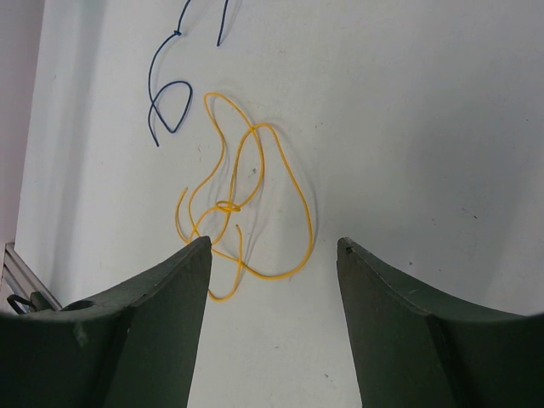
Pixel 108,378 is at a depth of 6.3 centimetres.
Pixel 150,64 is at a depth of 34.9 centimetres.
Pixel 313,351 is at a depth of 21.0 centimetres.
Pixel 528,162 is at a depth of 14.5 centimetres.
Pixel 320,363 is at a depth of 20.6 centimetres.
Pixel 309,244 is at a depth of 21.5 centimetres.
